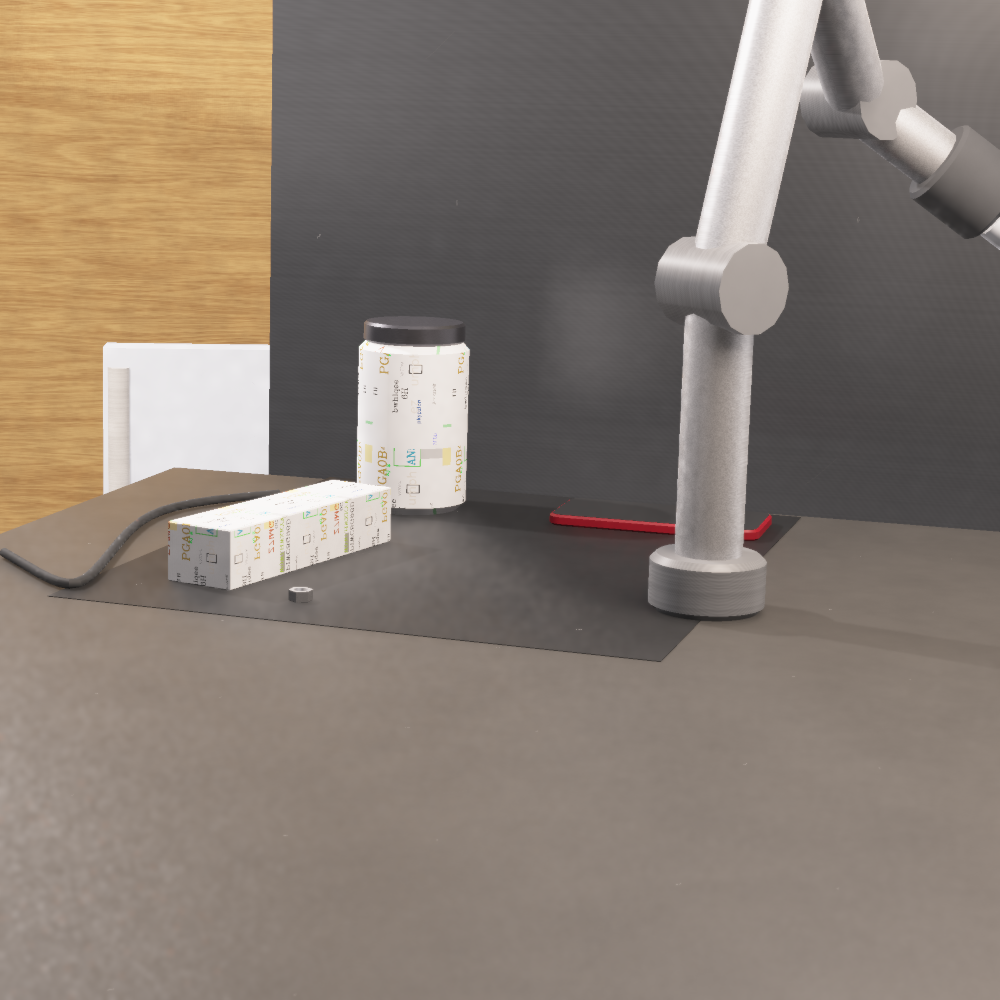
The jar at (414, 412) and the nut at (300, 594) differ in depth, and the closer of them is the nut.
The distance between the camera and the box at (277, 534) comes out to 1.38 metres.
Of the two, the surface at (355, 66) and the surface at (688, 401), the farther is the surface at (355, 66).
The surface at (343, 492) appears at a camera distance of 1.47 metres.
The 3D distance between the jar at (414, 412) and the nut at (300, 594) comes to 0.30 metres.
From the surface at (424, 453) to the box at (277, 534) it is 0.23 metres.
The estimated depth of the surface at (241, 59) from the camera is 4.49 metres.
